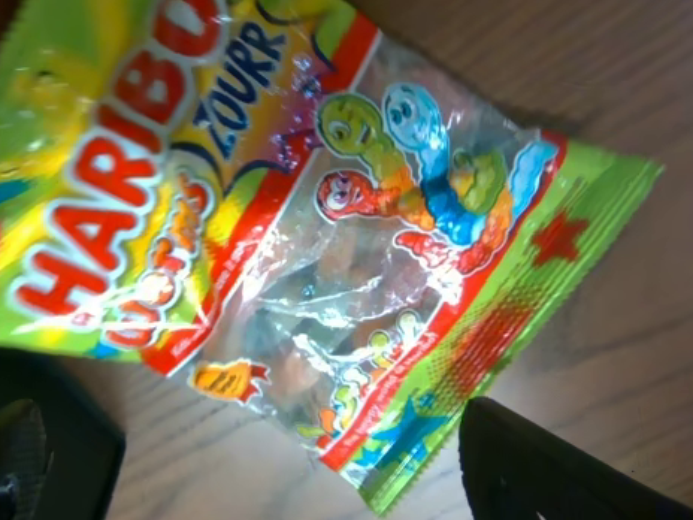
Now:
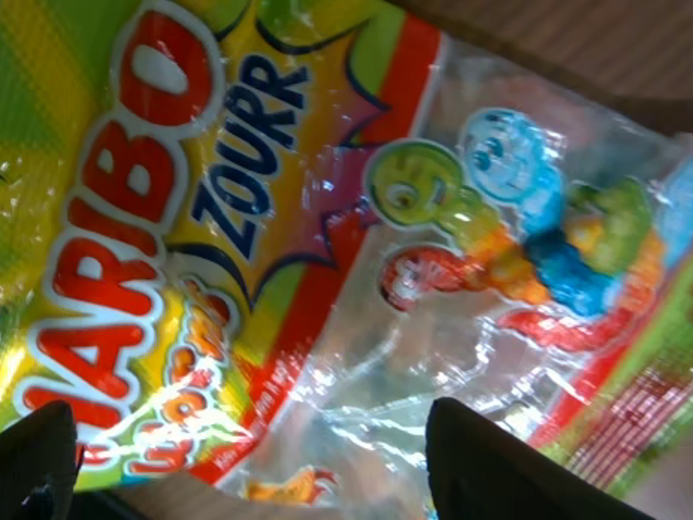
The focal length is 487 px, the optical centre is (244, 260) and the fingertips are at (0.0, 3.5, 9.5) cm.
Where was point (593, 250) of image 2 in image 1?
[467, 194]
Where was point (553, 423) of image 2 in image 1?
[434, 333]
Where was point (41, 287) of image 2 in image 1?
[64, 171]
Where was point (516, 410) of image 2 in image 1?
[407, 317]
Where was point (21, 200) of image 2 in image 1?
[65, 98]
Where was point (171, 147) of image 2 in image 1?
[185, 70]
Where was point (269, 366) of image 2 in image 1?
[230, 248]
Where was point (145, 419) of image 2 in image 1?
[126, 294]
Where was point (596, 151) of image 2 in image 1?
[474, 129]
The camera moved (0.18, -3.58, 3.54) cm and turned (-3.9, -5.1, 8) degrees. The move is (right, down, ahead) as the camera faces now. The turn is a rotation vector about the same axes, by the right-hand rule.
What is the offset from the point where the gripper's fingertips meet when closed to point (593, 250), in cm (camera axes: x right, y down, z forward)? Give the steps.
Same point in image 1: (467, 194)
Lens distortion: small
Corrected for the turn = (467, 194) rotated by (3.9, 5.1, -8) degrees = (511, 121)
Shift in y = 121 - 250 = -129 px
Pixels from centre = 121 - 260 = -139 px
Depth = (focal length * move down - pixels from centre * move ahead) / shift = (487 * (-3.58) - (-139) * 3.54) / (-129) = (-1743.46 - (-492.06)) / (-129) = -1251.4 / (-129) = 9.7 cm
Right of the camera = (x - centre x) * depth / focal length = (593 - 244) * 9.7 / 487 = 7.0 cm
Down from the camera = (y - centre y) * depth / focal length = (250 - 260) * 9.7 / 487 = -0.2 cm
From the fingertips = (right, down, depth) - fingertips = (7.0, -0.2, 9.7) - (0.0, 3.5, 9.5) = (7.0, -3.7, 0.2) cm
Is that point where the fingertips would close? no
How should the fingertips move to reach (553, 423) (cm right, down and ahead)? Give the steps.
Same point in image 1: (434, 333)
Lens distortion: small
Corrected for the turn = (434, 333) rotated by (3.9, 5.1, -8) degrees = (491, 271)
Shift in y = 271 - 423 = -152 px
Pixels from centre = 271 - 260 = 11 px
Depth = (focal length * move down - pixels from centre * move ahead) / shift = (487 * (-3.58) - 11 * 3.54) / (-152) = (-1743.46 - 38.94) / (-152) = -1782.4 / (-152) = 11.7 cm
Right of the camera = (x - centre x) * depth / focal length = (553 - 244) * 11.7 / 487 = 7.4 cm
Down from the camera = (y - centre y) * depth / focal length = (423 - 260) * 11.7 / 487 = 3.9 cm
From the fingertips = (right, down, depth) - fingertips = (7.4, 3.9, 11.7) - (0.0, 3.5, 9.5) = (7.4, 0.4, 2.2) cm
Is that point where the fingertips would close? no
